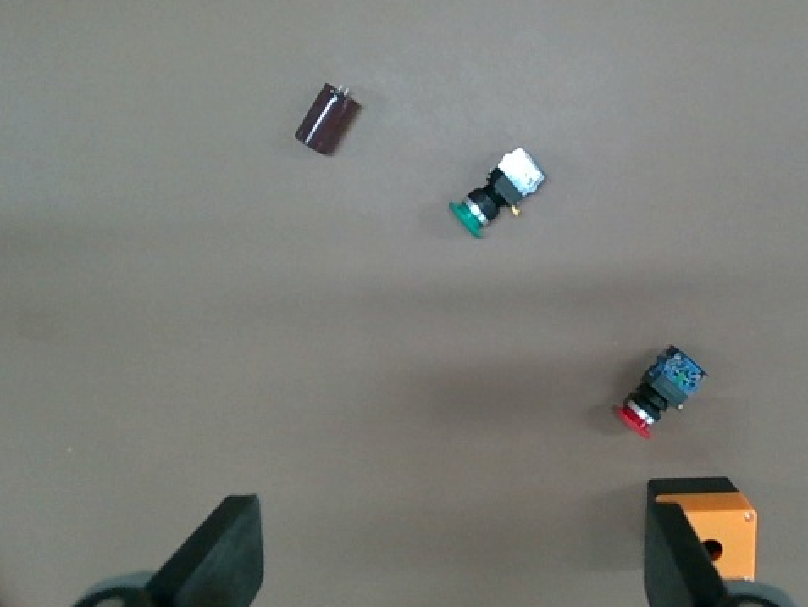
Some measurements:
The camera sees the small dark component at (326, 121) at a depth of 524 mm.
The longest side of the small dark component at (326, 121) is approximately 56 mm.
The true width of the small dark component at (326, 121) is 33 mm.
